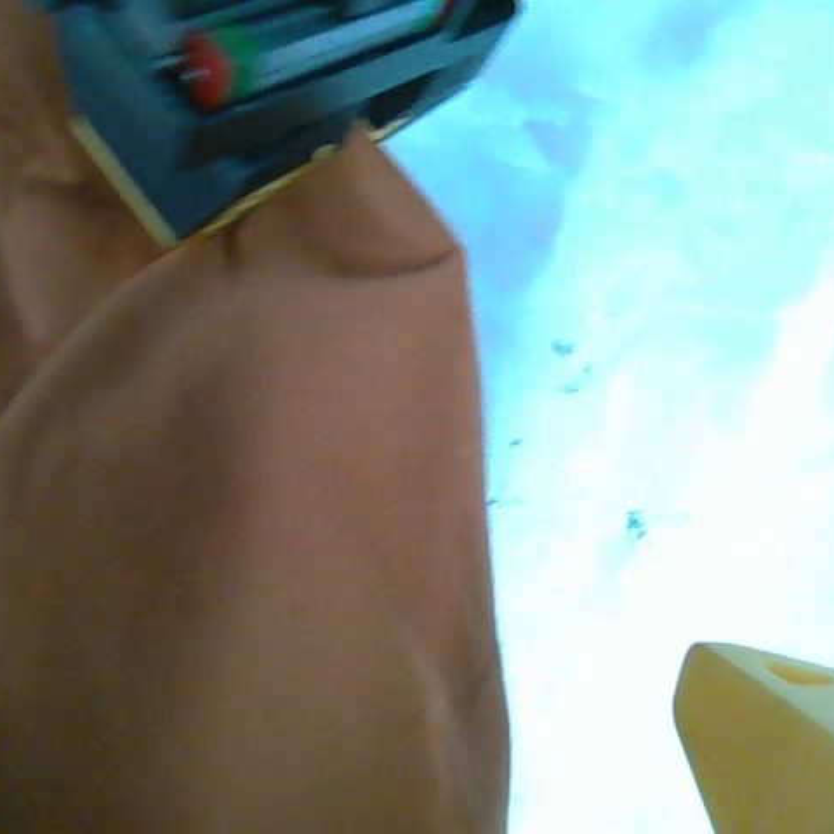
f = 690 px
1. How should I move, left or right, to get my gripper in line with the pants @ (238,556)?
Left.
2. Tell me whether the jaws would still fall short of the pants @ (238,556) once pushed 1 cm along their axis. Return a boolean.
True
